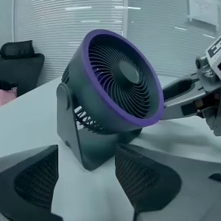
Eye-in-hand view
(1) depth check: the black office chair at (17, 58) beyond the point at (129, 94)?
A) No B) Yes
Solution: B
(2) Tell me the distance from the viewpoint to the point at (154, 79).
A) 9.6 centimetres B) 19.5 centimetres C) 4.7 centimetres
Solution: B
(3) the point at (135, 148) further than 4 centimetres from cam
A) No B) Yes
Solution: B
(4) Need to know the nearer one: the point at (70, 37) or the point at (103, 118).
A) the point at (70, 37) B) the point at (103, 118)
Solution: B
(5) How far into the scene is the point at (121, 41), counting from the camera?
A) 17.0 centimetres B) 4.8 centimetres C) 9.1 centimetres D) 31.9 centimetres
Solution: A
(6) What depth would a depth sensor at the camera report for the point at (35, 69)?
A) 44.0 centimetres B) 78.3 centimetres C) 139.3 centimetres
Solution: B
